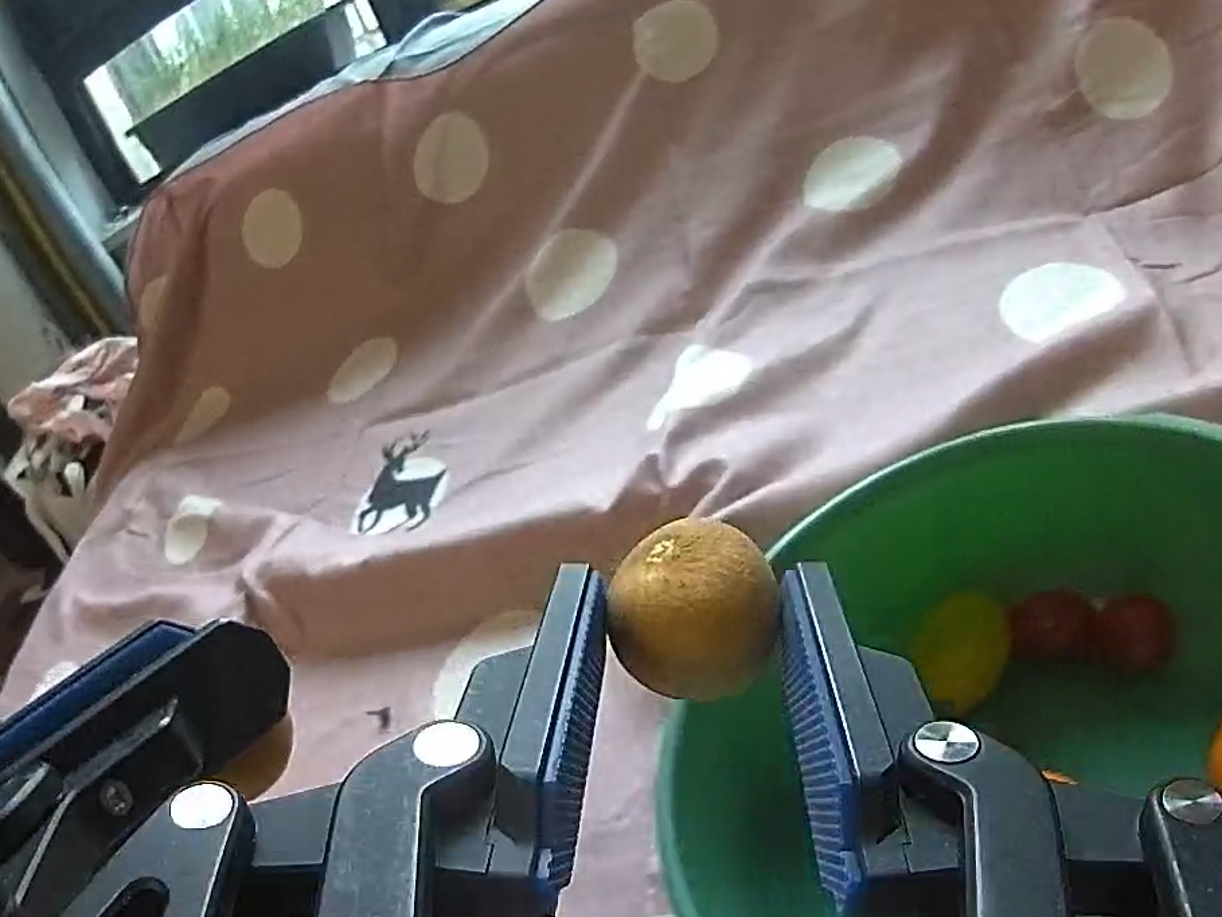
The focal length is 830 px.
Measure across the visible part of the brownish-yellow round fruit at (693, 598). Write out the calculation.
Physical size ≈ 2.7 cm
Endpoints: (693, 518), (693, 699)
Apparent size = 699 − 518 = 181 px
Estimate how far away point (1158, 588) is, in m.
0.239
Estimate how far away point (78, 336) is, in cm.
108.1
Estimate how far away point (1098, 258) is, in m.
0.413
